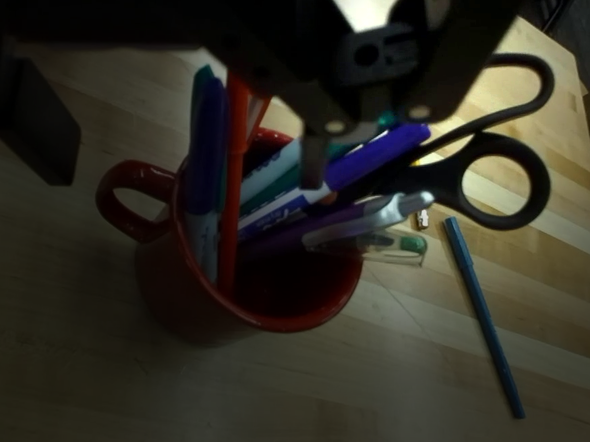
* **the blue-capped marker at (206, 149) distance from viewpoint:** 17.0 cm
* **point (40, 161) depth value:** 13.9 cm
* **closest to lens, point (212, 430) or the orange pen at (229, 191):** the orange pen at (229, 191)
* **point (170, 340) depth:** 24.8 cm
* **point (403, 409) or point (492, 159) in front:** point (403, 409)
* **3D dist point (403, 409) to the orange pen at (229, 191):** 19.1 cm
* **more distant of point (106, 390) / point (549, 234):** point (549, 234)
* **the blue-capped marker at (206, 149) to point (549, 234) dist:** 39.3 cm
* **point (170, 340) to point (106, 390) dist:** 3.7 cm
